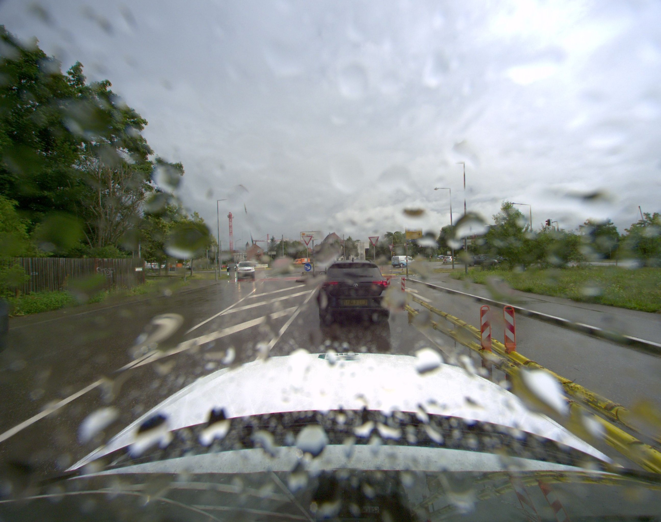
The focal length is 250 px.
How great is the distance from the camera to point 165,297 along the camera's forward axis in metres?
13.1

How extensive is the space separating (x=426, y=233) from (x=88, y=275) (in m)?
22.5

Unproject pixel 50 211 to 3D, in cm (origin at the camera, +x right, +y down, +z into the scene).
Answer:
(-1458, -240, 1267)

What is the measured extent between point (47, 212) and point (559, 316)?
70.1 ft

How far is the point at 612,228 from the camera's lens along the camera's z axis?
66585 millimetres

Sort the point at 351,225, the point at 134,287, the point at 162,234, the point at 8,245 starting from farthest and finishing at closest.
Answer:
the point at 162,234, the point at 351,225, the point at 134,287, the point at 8,245

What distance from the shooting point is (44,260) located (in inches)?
389

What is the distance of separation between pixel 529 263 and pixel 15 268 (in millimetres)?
28912

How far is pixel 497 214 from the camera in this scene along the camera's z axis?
72.2 ft

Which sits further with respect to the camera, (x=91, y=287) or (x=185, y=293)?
(x=185, y=293)

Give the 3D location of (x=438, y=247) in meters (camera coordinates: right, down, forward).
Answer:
(9.15, -1.01, 21.81)

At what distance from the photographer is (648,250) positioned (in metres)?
19.7

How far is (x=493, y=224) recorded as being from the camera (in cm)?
2233

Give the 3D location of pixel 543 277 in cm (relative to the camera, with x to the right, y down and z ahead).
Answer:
(1098, 94, 1306)

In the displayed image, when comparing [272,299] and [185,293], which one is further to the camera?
[185,293]

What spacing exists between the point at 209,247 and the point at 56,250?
2130 centimetres

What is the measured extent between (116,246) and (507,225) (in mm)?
27931

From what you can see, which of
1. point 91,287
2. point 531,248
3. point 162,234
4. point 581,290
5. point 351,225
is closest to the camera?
point 581,290

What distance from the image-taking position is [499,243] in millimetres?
20561

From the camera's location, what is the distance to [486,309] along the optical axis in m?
3.99

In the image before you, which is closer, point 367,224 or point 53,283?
point 53,283

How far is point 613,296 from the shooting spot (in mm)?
6755

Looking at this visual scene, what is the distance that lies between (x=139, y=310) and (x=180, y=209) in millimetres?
30285
